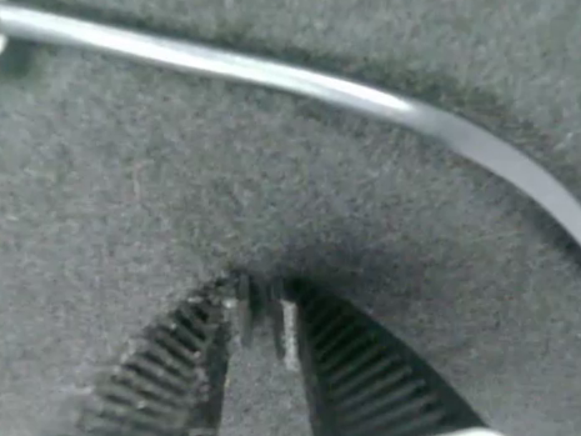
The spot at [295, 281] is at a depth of 6 inches.
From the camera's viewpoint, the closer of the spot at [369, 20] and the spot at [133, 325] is the spot at [369, 20].
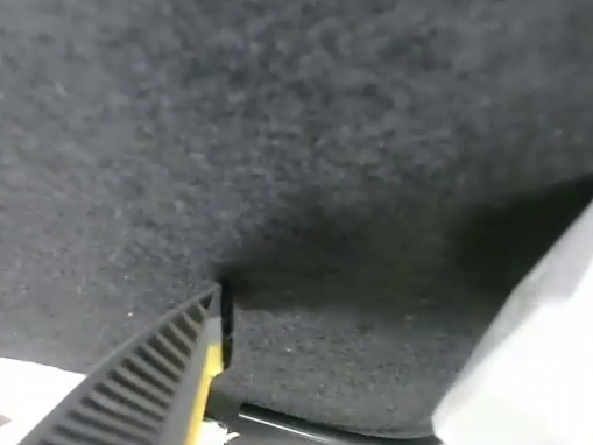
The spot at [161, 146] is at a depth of 3 inches.
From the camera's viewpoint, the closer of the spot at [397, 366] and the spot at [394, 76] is the spot at [394, 76].
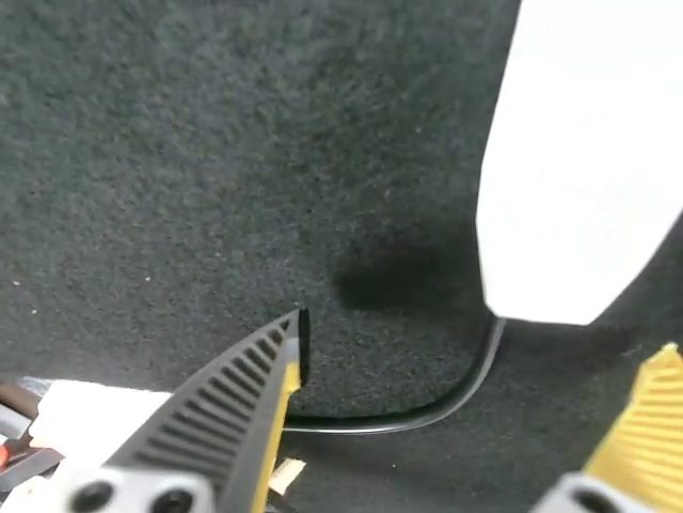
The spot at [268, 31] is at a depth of 3 inches.
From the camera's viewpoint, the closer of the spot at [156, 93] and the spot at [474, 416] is the spot at [156, 93].
